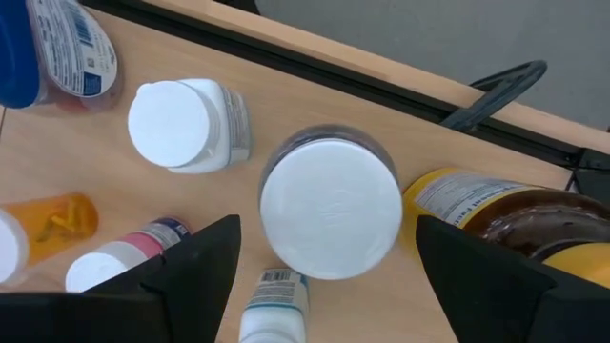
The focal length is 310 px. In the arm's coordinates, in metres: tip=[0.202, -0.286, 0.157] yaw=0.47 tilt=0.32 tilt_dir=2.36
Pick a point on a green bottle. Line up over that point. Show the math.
Green bottle: at (332, 207)
Going straight down, the gripper lands at: (331, 226)
Offset right in the picture ≈ 0.000 m
Offset up in the picture ≈ 0.008 m
Picture right, in the arm's axes = (cos(yaw), sin(yaw)) = (cos(0.47), sin(0.47)) = (0.892, 0.453)
Picture up, in the arm's axes = (-sin(yaw), cos(yaw)) = (-0.453, 0.892)
Move = offset right × picture right + offset up × picture up = 0.000 × (0.892, 0.453) + 0.008 × (-0.453, 0.892) = (-0.004, 0.007) m
Goal = tip + move = (0.202, -0.286) + (-0.004, 0.007) = (0.198, -0.279) m
Distance to move = √((-0.004)² + 0.007²) = 0.008 m
Lined up before moving (within 0.02 m)? 0.008 < 0.02, so yes
